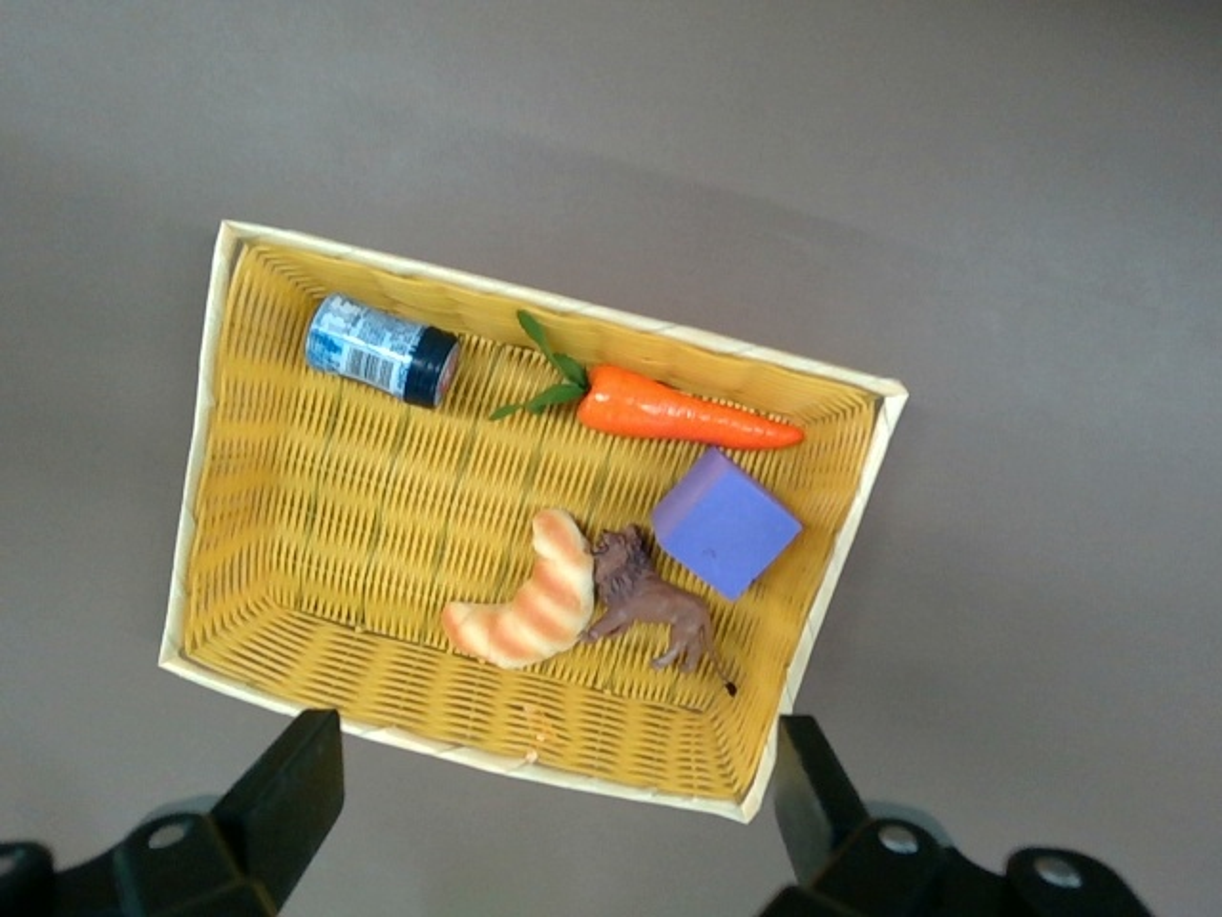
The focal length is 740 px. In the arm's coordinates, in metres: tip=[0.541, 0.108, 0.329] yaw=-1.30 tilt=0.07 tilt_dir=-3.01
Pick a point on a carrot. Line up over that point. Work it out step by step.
Carrot: pixel (621, 402)
Going straight down, the gripper lands at: (599, 459)
Gap right in the image ~ 0.015 m
Gap up in the image ~ 0.042 m
Image right, in the arm's axes = (cos(yaw), sin(yaw)) = (cos(-1.30), sin(-1.30)) = (0.267, -0.964)
Image up, in the arm's axes = (-sin(yaw), cos(yaw)) = (0.964, 0.267)
Move = gap right * image right + gap up * image up = 0.015 * (0.267, -0.964) + 0.042 * (0.964, 0.267) = (0.044, -0.003) m
Target = tip + move = (0.541, 0.108) + (0.044, -0.003) = (0.585, 0.105) m
Distance to move = sqrt(0.044**2 + (-0.003)**2) = 0.044 m
Lined up to begin with (within 0.02 m)? 0.044 >= 0.02, so no
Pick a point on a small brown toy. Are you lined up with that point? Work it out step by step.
Small brown toy: pixel (634, 593)
Going straight down, the gripper lands at: (599, 459)
Gap right in the image ~ 0.022 m
Gap up in the image ~ -0.081 m
Image right, in the arm's axes = (cos(yaw), sin(yaw)) = (cos(-1.30), sin(-1.30)) = (0.267, -0.964)
Image up, in the arm's axes = (-sin(yaw), cos(yaw)) = (0.964, 0.267)
Move = gap right * image right + gap up * image up = 0.022 * (0.267, -0.964) + (-0.081) * (0.964, 0.267) = (-0.072, -0.043) m
Target = tip + move = (0.541, 0.108) + (-0.072, -0.043) = (0.469, 0.065) m
Distance to move = sqrt((-0.072)**2 + (-0.043)**2) = 0.084 m
Lined up (within 0.02 m)? 0.084 >= 0.02, so no
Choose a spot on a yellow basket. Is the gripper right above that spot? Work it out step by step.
Yellow basket: pixel (346, 507)
Going straight down, the gripper lands at: (599, 459)
Gap right in the image ~ -0.168 m
Gap up in the image ~ -0.031 m
Image right, in the arm's axes = (cos(yaw), sin(yaw)) = (cos(-1.30), sin(-1.30)) = (0.267, -0.964)
Image up, in the arm's axes = (-sin(yaw), cos(yaw)) = (0.964, 0.267)
Move = gap right * image right + gap up * image up = -0.168 * (0.267, -0.964) + (-0.031) * (0.964, 0.267) = (-0.075, 0.154) m
Target = tip + move = (0.541, 0.108) + (-0.075, 0.154) = (0.466, 0.262) m
Distance to move = sqrt((-0.075)**2 + 0.154**2) = 0.171 m
Lined up (within 0.02 m)? 0.171 >= 0.02, so no
